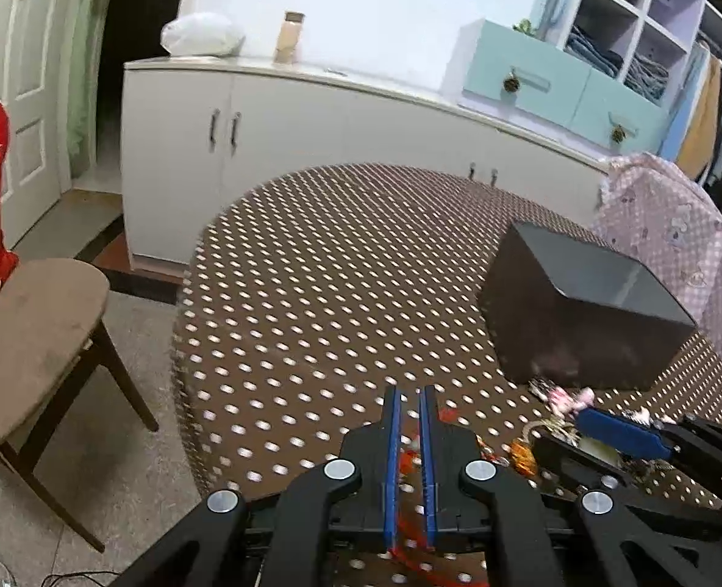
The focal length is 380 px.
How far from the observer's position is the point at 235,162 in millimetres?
1013

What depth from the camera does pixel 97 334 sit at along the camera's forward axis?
586 mm

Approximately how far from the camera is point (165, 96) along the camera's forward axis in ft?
2.902

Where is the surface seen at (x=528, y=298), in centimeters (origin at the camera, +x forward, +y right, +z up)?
(19.8, 9.4, -0.2)

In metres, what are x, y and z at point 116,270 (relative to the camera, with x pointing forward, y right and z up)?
(1.253, -0.963, 0.097)

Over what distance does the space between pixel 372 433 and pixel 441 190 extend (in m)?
0.416

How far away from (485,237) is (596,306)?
210 millimetres

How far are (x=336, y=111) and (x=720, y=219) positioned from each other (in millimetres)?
1028

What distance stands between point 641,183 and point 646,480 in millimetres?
1077

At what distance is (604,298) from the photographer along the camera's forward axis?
0.177 metres

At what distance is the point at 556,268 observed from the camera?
193 millimetres

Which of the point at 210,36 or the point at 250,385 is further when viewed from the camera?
the point at 210,36

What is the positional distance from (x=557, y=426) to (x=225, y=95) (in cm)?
106.6

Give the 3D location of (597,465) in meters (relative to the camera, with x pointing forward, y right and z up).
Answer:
(0.125, 0.098, -0.073)

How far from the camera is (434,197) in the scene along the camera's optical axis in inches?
17.01

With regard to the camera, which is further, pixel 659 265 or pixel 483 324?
pixel 659 265

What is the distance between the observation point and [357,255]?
28.6 cm

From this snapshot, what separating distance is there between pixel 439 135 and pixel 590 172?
1.589 ft

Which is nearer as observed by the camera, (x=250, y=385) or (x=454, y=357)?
(x=250, y=385)

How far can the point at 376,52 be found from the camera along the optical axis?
1.191 metres

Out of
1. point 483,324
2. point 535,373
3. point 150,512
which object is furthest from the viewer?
point 150,512

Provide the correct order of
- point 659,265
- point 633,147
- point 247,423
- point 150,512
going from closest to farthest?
point 247,423, point 150,512, point 659,265, point 633,147

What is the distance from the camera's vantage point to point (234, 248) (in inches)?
10.24
